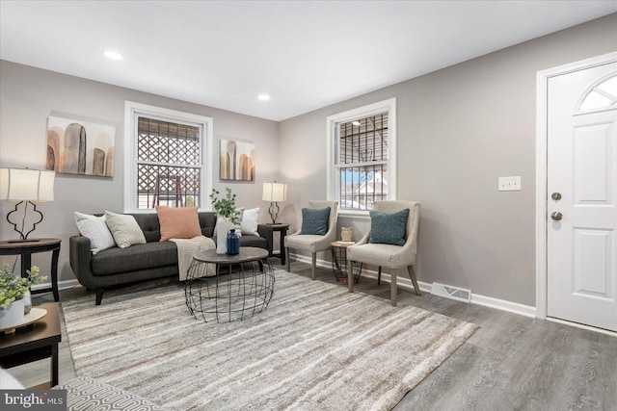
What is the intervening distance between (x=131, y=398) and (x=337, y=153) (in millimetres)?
3953

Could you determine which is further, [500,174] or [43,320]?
[500,174]

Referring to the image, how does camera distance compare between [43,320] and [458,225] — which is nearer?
[43,320]

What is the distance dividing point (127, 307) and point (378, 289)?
101 inches

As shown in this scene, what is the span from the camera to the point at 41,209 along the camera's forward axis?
317 centimetres

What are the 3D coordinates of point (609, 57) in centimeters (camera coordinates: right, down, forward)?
(229, -113, 221)

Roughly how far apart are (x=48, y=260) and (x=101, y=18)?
102 inches

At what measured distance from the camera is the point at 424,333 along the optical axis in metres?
2.21

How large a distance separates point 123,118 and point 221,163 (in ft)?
4.51

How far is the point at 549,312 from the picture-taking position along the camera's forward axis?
2.47 meters

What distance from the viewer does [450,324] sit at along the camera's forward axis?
236 cm

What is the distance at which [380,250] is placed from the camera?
2.91 m

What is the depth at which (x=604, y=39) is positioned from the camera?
7.36ft

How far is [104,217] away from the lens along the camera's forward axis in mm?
3234

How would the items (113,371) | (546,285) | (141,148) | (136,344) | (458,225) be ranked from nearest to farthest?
(113,371) → (136,344) → (546,285) → (458,225) → (141,148)

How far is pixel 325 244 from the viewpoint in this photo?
3789 mm

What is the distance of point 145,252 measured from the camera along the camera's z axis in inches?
119

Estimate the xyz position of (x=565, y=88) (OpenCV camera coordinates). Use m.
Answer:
(2.12, -0.97, 2.40)

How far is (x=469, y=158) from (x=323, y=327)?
2.19 m

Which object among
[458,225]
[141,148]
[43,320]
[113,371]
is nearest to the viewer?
[43,320]

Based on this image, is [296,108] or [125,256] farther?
[296,108]

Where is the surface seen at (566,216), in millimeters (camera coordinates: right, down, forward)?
(2135, 88, 2404)

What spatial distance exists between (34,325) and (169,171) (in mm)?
3123
